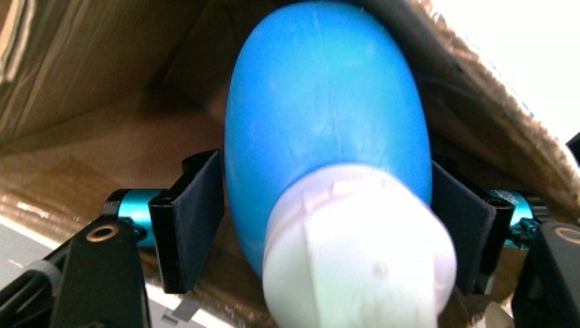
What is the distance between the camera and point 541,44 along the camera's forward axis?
227 millimetres

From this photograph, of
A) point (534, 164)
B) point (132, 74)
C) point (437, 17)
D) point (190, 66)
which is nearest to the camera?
point (437, 17)

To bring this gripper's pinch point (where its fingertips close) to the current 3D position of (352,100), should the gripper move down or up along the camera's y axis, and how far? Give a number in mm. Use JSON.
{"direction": "up", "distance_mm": 21}

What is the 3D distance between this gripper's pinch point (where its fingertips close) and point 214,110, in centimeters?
14.0

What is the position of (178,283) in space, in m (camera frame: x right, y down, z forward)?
(-0.026, 0.028, 0.070)

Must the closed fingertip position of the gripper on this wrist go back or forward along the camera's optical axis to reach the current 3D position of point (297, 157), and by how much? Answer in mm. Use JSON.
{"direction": "back", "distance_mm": 50}

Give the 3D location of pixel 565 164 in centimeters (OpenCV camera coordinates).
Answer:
(7.3, 0.0, 7.8)

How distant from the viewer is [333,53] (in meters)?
0.068

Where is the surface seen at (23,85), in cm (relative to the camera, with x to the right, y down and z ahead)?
(-6.4, -1.9, 7.1)

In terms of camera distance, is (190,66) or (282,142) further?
(190,66)

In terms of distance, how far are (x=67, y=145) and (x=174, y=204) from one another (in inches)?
2.37

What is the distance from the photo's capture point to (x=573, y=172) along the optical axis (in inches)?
3.13

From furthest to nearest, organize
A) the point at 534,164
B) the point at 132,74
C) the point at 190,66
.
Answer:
the point at 190,66 → the point at 132,74 → the point at 534,164

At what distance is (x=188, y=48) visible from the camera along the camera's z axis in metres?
0.211

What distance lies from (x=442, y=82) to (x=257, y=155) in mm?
50

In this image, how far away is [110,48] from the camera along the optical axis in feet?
0.344

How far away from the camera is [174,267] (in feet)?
0.227

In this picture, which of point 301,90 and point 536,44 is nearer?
point 301,90

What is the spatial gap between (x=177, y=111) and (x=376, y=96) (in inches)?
5.93

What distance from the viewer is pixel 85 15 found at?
7.8cm

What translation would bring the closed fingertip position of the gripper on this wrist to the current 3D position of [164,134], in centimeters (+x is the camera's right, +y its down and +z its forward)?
(-7.2, -2.2, 3.5)

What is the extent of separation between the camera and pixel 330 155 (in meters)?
0.063

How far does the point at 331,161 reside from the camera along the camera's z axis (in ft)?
0.205

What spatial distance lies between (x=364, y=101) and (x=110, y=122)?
111mm

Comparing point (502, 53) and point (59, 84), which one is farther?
point (502, 53)

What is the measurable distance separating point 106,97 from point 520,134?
0.499 feet
